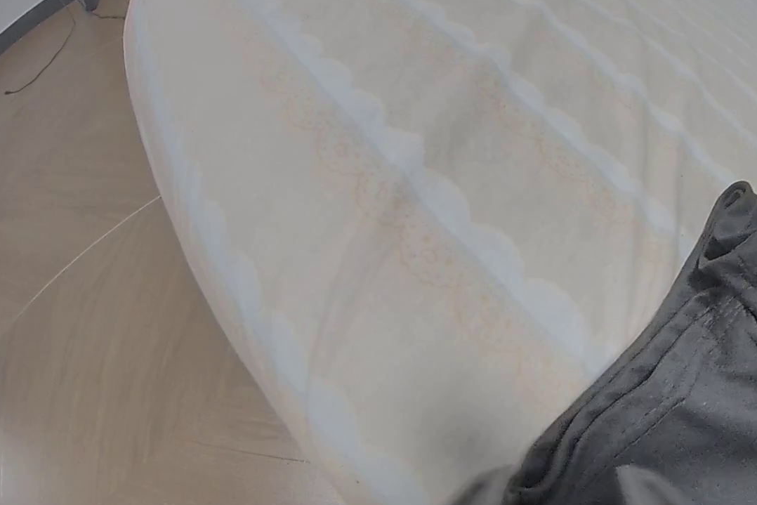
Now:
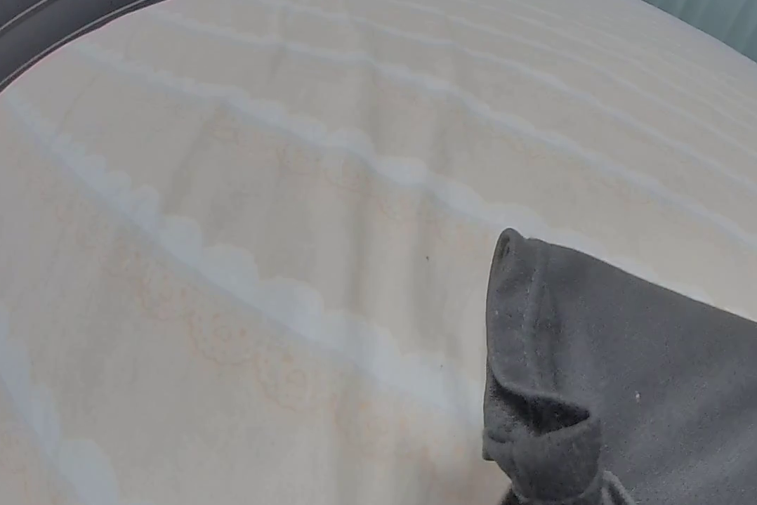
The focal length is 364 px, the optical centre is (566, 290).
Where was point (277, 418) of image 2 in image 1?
[603, 220]
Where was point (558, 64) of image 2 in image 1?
[756, 83]
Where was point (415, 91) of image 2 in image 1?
[668, 67]
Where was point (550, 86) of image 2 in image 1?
[751, 99]
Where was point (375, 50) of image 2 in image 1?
[635, 22]
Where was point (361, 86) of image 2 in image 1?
[633, 47]
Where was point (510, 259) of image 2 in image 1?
[740, 200]
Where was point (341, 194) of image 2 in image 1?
[634, 117]
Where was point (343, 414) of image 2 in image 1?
[640, 235]
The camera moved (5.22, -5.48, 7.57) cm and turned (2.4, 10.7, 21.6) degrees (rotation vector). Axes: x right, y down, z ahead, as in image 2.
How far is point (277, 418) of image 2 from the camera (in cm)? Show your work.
Match in image 1: (603, 220)
Lens distortion: too large to triangulate
Estimated depth ≈ 7.6 cm
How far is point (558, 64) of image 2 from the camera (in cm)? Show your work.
Match in image 1: (756, 83)
Lens distortion: too large to triangulate
Estimated depth ≈ 28.1 cm
